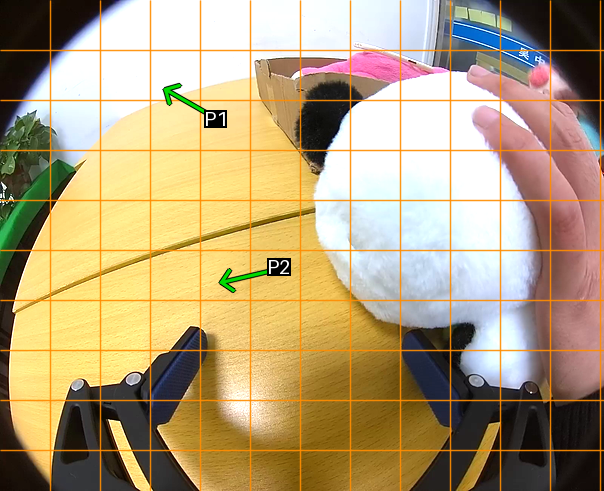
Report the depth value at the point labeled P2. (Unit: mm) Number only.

143

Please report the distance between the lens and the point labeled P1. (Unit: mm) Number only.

535

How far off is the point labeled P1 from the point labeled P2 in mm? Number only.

839

